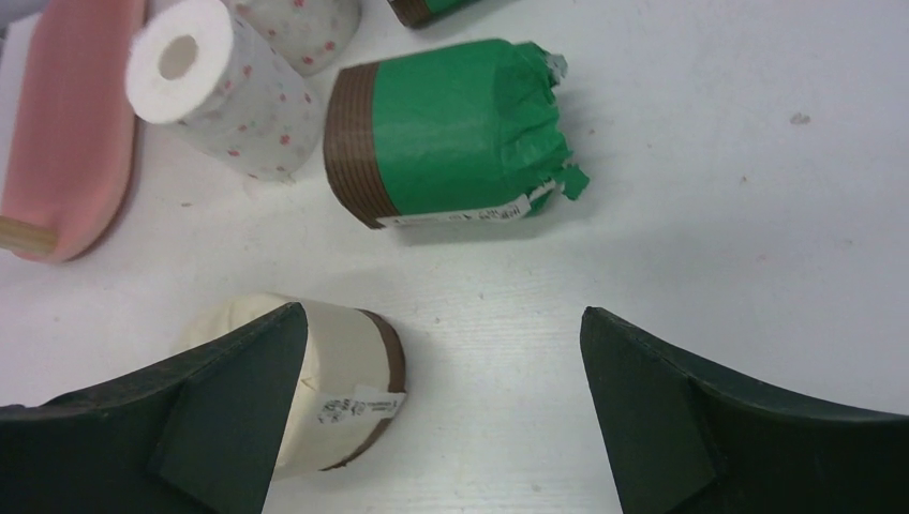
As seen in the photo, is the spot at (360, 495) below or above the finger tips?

below

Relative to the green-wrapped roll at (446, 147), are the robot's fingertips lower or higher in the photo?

lower

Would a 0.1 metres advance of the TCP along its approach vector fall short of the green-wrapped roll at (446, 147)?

yes

